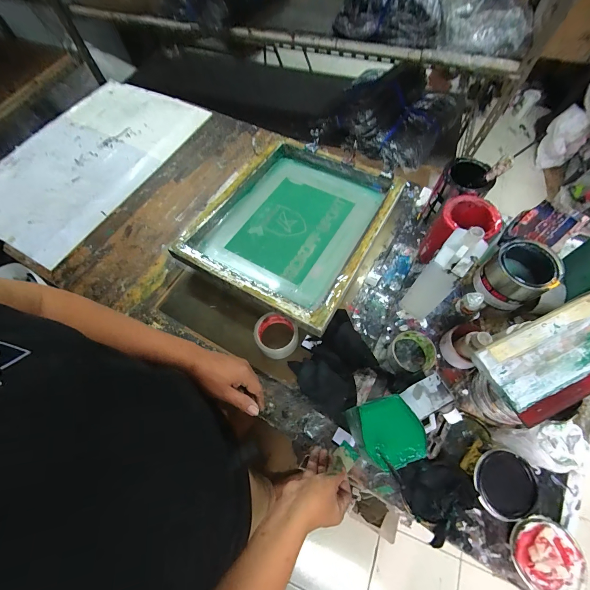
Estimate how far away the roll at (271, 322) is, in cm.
61.7
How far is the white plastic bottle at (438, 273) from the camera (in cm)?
55.7
